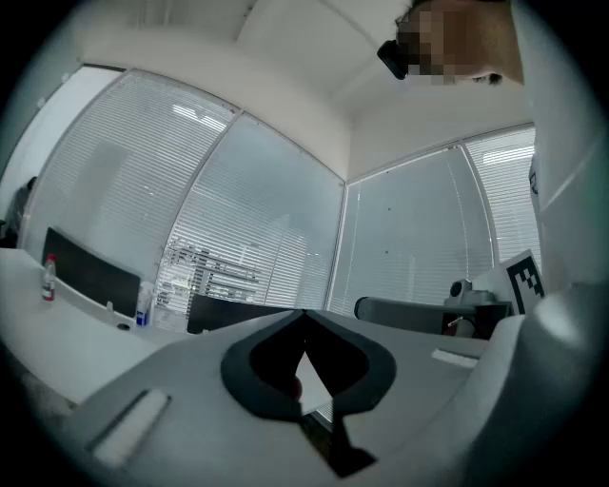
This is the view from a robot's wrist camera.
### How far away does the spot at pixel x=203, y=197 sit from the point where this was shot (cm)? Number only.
68.7

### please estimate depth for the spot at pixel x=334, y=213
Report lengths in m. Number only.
1.303

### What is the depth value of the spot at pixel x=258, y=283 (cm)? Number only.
85.7

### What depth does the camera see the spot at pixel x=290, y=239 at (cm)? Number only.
101.6

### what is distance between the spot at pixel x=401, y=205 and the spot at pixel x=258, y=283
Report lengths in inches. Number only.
44.4

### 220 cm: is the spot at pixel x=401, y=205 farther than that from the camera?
No.

